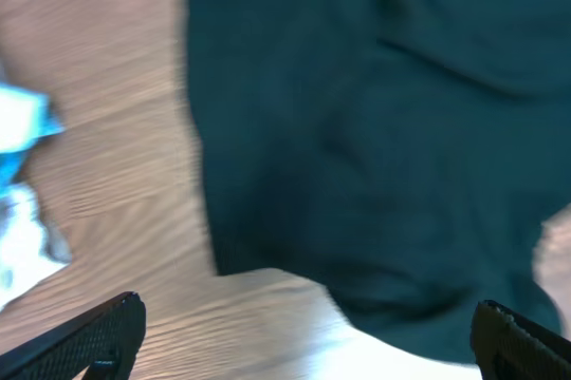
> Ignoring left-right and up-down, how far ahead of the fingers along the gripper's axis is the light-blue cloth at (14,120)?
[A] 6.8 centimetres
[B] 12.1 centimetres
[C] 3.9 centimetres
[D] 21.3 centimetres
[D]
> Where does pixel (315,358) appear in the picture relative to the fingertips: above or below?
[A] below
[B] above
[A]
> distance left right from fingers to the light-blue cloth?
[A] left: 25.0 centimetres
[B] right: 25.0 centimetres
[A]
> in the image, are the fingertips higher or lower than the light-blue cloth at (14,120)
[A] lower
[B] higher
[A]
